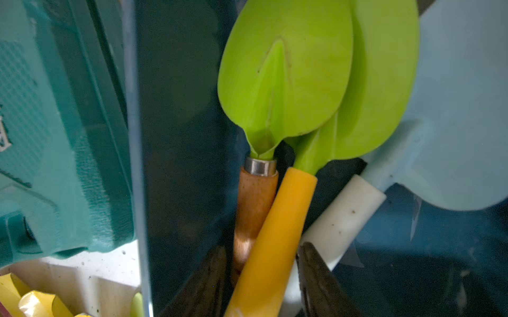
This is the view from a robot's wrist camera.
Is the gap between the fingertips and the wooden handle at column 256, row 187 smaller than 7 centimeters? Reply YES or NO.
YES
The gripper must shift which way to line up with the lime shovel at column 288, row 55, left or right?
right
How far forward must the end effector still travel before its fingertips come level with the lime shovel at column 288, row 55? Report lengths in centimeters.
3.6
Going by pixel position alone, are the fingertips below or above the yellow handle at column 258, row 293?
above
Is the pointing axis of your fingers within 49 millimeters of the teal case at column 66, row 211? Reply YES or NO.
NO
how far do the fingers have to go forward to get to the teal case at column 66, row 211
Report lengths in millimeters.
15
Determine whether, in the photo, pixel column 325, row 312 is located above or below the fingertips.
below
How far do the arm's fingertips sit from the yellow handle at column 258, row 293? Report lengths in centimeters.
1.6
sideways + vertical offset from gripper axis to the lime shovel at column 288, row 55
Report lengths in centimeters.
1.4 right; 9.0 up
